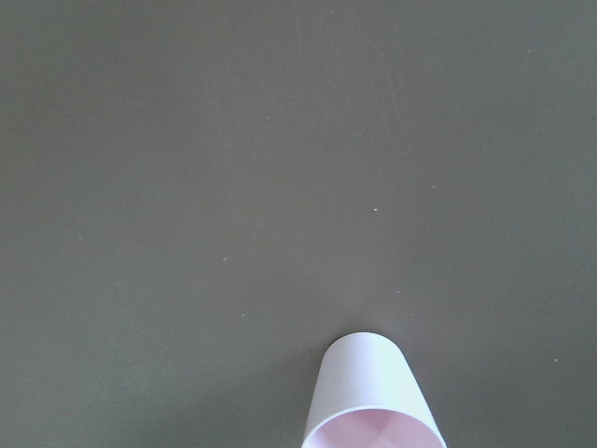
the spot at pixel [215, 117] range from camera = 250 mm
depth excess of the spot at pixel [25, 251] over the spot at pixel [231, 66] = 49 mm
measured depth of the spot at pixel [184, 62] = 241 mm
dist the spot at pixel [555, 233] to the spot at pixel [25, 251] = 340 mm
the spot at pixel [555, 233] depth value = 263 mm
